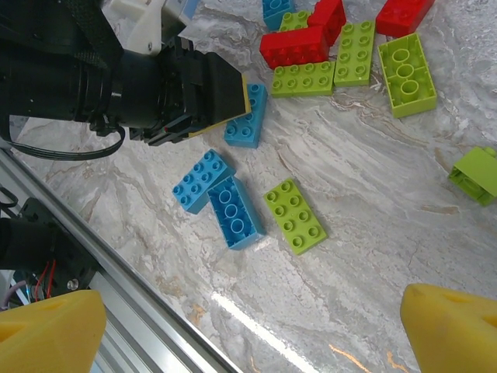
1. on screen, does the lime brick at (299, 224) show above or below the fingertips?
above
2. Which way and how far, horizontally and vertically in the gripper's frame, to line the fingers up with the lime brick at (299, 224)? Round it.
right by 0.04 m, then down by 0.07 m
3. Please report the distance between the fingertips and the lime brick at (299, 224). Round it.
roughly 0.17 m
